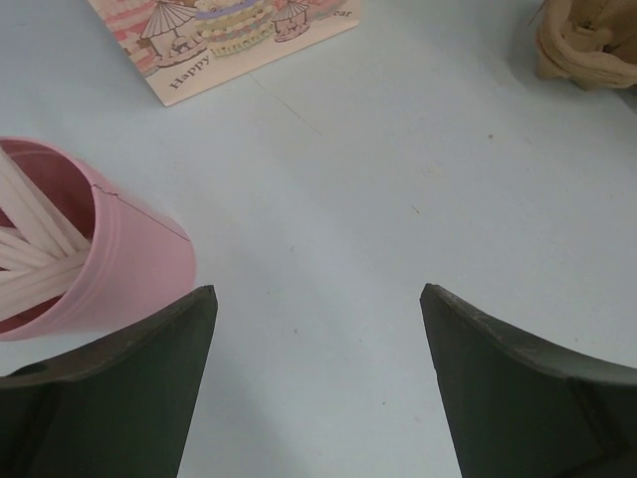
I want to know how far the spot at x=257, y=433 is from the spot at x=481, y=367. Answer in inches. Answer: 10.9
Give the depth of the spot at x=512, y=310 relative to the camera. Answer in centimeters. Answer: 33.9
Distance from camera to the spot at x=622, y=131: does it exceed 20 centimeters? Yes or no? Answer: yes
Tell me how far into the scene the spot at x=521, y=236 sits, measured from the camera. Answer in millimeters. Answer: 351
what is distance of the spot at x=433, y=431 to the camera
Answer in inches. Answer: 12.6
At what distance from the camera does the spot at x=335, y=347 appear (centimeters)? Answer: 33.2
